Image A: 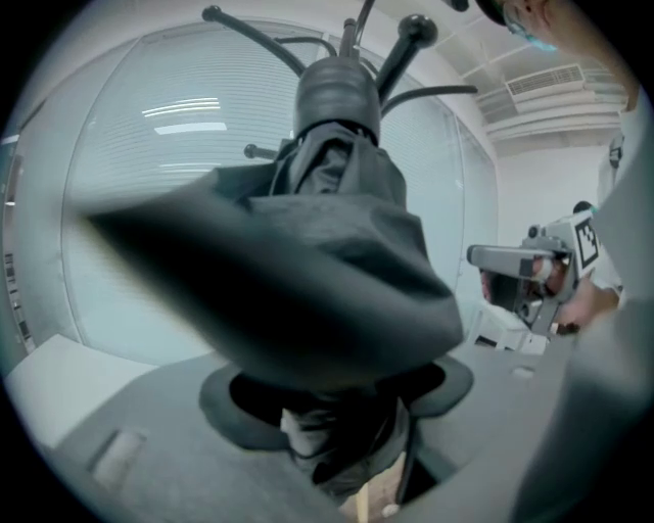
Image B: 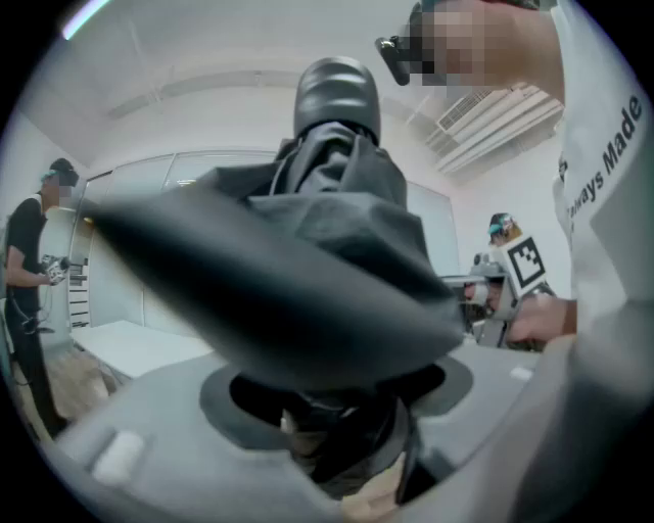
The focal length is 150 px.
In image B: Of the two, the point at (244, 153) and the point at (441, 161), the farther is the point at (441, 161).
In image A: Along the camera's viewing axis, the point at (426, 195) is 81.5 cm out.
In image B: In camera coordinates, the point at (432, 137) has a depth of 205.4 cm.
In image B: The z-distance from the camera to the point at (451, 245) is 208.7 cm.
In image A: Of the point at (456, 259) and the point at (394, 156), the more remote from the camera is the point at (456, 259).
